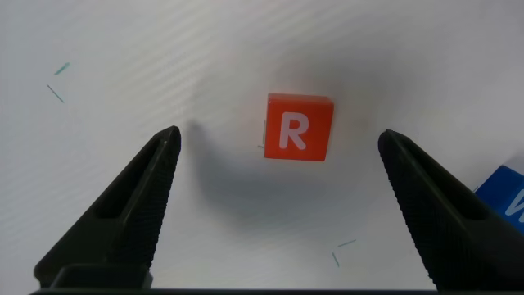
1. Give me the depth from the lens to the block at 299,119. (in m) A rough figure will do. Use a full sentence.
The estimated depth of the block at 299,119 from the camera is 0.12 m.
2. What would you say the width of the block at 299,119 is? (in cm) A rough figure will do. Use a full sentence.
The real width of the block at 299,119 is roughly 3 cm.
